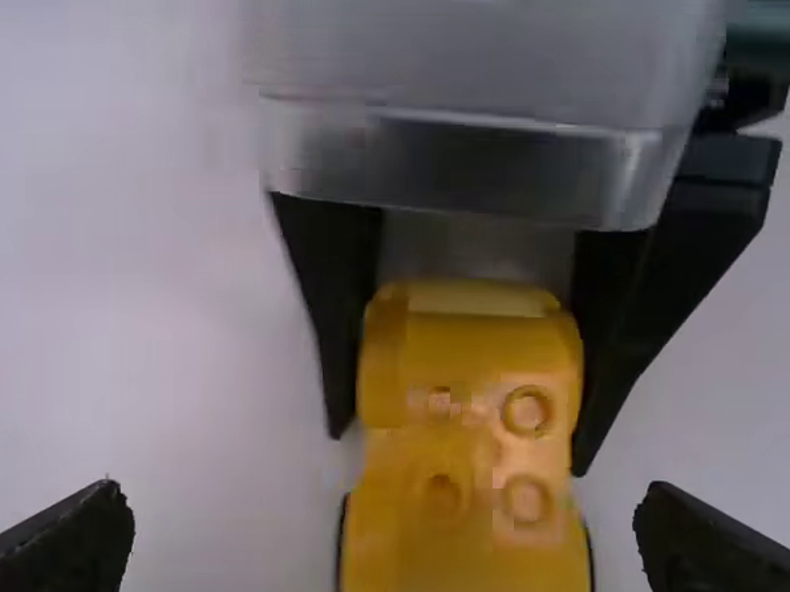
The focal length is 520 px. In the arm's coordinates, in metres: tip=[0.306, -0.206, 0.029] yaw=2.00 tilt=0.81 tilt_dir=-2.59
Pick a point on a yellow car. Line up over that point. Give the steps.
Yellow car: pixel (472, 465)
Spot straight below the gripper: (393, 510)
Gap right in the picture ≈ 0.019 m
Gap up in the picture ≈ 0.010 m
Picture right, in the arm's axes = (cos(yaw), sin(yaw)) = (cos(2.00), sin(2.00)) = (-0.416, 0.909)
Picture up, in the arm's axes = (-sin(yaw), cos(yaw)) = (-0.909, -0.416)
Move = gap right · picture right + gap up · picture up = 0.019 · (-0.416, 0.909) + 0.010 · (-0.909, -0.416) = (-0.017, 0.013) m
New position = tip + move = (0.306, -0.206) + (-0.017, 0.013) = (0.289, -0.193) m
Length of the move = √((-0.017)² + 0.013²) = 0.021 m
Already lined up (within 0.02 m)? 0.021 ≥ 0.02, so no
